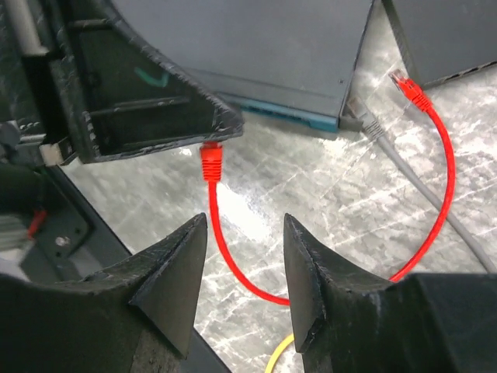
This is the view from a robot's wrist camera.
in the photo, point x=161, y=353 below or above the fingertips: Below.
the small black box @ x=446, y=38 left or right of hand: Right.
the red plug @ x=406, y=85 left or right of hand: Right.
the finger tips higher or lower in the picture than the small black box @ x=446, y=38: Lower.
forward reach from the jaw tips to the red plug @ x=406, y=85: 6.2 inches.
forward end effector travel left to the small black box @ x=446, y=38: 6.9 inches.
